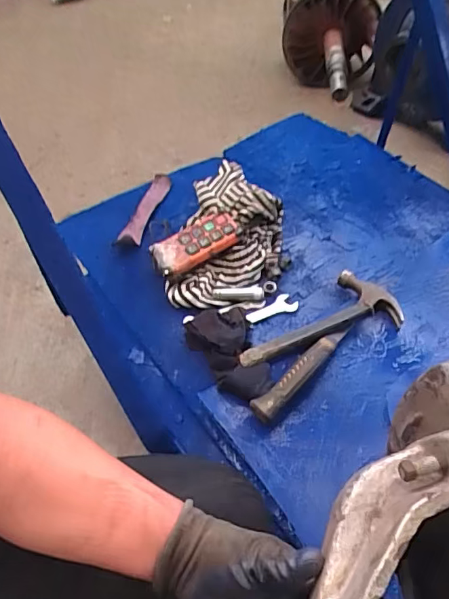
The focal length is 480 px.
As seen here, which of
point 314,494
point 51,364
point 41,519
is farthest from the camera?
point 51,364

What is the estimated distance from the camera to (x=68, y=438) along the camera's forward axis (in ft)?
1.436

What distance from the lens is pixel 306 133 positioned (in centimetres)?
110.0

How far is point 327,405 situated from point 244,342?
0.508 feet

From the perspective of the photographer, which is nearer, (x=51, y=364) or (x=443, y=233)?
(x=443, y=233)

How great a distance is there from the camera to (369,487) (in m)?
0.369

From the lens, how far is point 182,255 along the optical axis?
2.719 ft

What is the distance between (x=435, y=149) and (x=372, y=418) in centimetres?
106.5

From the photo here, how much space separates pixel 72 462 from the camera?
42.5cm

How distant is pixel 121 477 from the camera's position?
43.7cm

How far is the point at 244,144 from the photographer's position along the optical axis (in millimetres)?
1135

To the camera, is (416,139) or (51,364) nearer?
(51,364)

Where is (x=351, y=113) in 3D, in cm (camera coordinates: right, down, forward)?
(43.6, -63.8, 163.9)

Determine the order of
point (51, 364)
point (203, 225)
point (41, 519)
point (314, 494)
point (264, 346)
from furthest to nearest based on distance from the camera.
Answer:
point (51, 364) > point (203, 225) > point (264, 346) > point (314, 494) > point (41, 519)

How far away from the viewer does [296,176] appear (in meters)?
1.024

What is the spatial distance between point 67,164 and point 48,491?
4.027 feet

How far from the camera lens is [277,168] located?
3.423 ft

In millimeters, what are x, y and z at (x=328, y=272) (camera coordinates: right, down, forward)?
(188, -48, 862)

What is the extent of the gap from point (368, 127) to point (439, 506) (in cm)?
148.8

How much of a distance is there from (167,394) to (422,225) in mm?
607

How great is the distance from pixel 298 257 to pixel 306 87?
1089 millimetres

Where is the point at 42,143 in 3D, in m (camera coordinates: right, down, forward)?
(-0.557, -0.476, 1.463)

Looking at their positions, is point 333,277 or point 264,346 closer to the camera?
point 264,346
